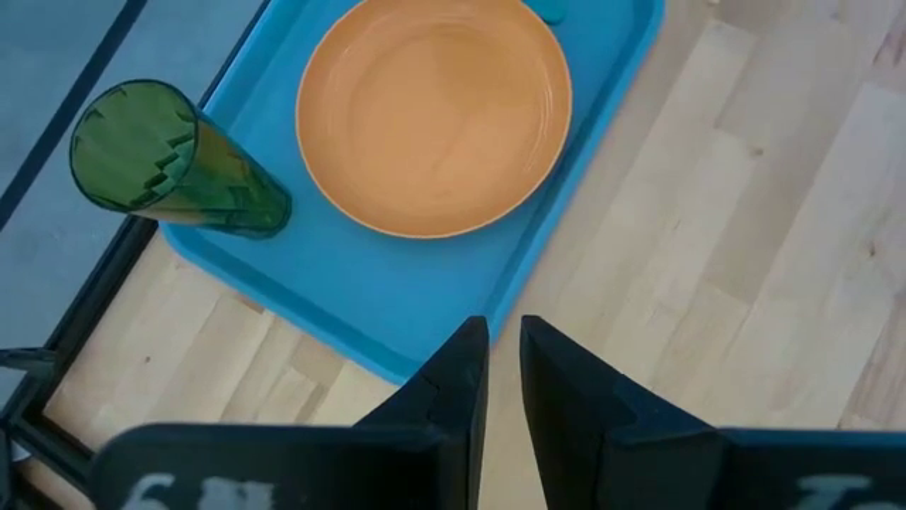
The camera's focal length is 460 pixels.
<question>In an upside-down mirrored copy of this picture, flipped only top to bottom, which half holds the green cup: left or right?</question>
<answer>left</answer>
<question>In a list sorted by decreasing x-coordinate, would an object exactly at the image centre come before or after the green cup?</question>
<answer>before</answer>
